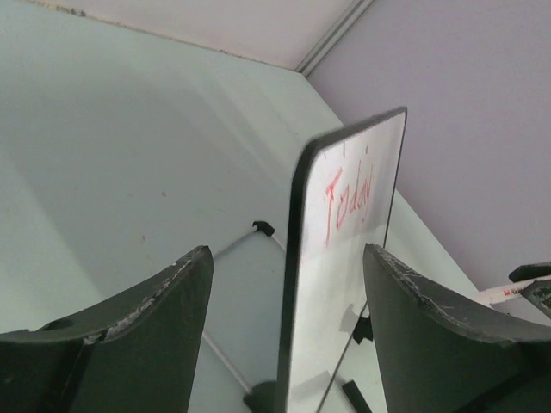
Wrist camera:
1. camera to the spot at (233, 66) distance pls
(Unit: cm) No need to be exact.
63 cm
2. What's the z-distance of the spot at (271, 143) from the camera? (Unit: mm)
545 mm
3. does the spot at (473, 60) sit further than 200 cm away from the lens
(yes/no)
no
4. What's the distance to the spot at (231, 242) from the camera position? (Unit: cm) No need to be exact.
36 cm
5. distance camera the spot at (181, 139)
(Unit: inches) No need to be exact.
16 in
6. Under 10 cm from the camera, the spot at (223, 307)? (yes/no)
no
